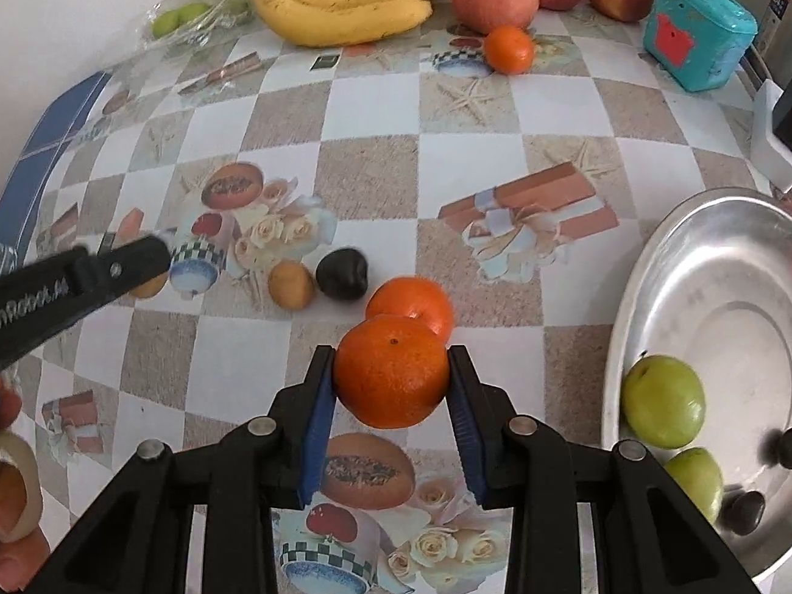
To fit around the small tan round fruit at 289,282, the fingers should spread 0.026 m.
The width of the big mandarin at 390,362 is 0.033 m.
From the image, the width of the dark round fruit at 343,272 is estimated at 0.027 m.
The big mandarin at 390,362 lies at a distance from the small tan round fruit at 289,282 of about 0.102 m.
